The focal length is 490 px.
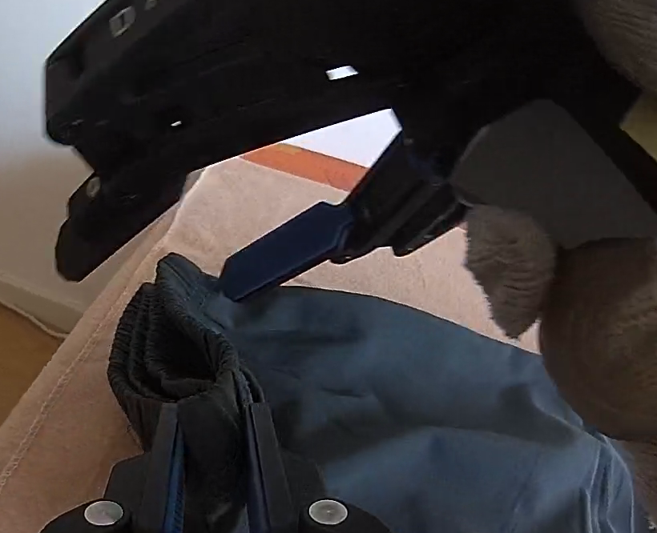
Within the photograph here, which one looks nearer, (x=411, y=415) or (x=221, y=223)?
(x=411, y=415)

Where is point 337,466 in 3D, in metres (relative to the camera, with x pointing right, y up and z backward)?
(0.005, -0.067, -0.157)

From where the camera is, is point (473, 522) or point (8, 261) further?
point (8, 261)

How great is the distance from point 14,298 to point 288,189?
47.9cm

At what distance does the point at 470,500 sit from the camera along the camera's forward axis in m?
0.17

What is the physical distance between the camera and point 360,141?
0.47 m

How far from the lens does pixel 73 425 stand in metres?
0.15

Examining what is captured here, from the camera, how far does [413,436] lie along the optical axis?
0.18m

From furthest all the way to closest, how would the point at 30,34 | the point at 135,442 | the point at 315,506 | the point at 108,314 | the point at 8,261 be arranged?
1. the point at 8,261
2. the point at 30,34
3. the point at 108,314
4. the point at 135,442
5. the point at 315,506

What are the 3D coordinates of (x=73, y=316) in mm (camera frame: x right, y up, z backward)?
(-345, -67, -603)

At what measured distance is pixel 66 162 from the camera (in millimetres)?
500

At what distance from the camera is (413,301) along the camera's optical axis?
29.3 centimetres

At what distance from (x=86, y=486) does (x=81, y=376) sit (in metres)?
0.05

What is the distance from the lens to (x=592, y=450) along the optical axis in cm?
21.1

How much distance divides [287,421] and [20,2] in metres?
0.52

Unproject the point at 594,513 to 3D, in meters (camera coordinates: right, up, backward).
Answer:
(0.132, -0.108, -0.185)

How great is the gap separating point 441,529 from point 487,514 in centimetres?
2.5

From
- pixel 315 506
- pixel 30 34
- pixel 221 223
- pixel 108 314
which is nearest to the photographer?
pixel 315 506

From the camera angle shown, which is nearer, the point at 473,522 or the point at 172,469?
the point at 172,469

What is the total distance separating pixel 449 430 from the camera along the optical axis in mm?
192

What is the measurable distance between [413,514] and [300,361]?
0.247 ft

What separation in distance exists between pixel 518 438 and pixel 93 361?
191 mm

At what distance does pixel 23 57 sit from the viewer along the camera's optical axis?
43.3 cm
